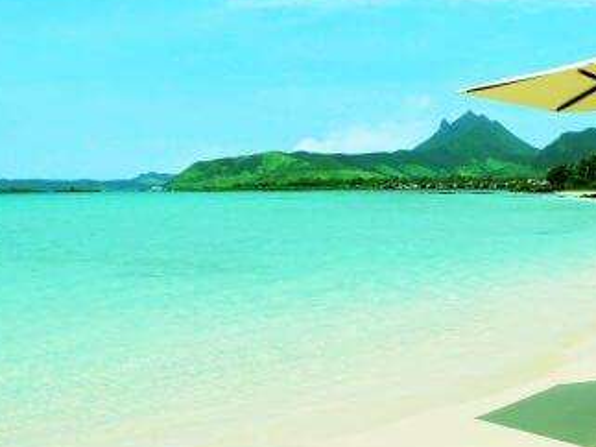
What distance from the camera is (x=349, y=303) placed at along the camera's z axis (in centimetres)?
1774

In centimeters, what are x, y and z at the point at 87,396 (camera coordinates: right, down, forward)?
(-259, 216, 1107)

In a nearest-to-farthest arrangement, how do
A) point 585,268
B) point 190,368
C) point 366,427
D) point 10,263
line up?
point 366,427 → point 190,368 → point 585,268 → point 10,263

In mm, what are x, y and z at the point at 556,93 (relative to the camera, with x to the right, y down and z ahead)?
(2428, -1227, 7548)

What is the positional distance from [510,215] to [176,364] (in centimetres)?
5428

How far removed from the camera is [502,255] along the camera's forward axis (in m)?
27.5

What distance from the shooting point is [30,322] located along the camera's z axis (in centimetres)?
1804

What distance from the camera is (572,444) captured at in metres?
7.00

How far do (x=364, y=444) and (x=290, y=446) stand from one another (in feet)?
2.47

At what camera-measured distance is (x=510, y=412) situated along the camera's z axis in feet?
27.5

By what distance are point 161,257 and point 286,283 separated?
1281cm

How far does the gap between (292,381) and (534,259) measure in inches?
645

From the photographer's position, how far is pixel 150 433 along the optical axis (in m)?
9.10

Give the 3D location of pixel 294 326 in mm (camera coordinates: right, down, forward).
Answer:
(-32, 1850, 15302)

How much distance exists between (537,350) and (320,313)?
5.67 metres

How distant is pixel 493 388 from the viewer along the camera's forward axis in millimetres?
9755

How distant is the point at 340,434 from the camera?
27.6 ft

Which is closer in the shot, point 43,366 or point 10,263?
point 43,366

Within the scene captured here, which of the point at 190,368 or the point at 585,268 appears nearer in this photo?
the point at 190,368

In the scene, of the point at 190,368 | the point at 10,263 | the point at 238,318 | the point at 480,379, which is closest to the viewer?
the point at 480,379

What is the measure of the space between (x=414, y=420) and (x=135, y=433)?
115 inches

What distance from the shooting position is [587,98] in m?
7.67

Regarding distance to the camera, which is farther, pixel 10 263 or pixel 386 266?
pixel 10 263
